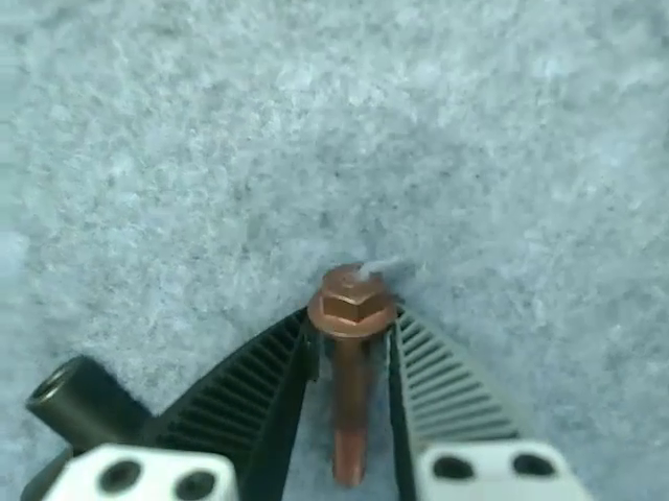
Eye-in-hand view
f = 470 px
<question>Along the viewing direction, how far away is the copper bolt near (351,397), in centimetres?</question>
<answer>~11.7 centimetres</answer>
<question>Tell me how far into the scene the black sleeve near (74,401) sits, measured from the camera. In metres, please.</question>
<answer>~0.123 metres</answer>
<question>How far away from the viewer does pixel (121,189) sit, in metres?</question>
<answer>~0.110 metres</answer>
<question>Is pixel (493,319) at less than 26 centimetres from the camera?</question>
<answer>yes</answer>
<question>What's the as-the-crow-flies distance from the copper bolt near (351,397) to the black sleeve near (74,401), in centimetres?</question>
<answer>~7.2 centimetres</answer>
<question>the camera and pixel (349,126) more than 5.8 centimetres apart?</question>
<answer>yes</answer>
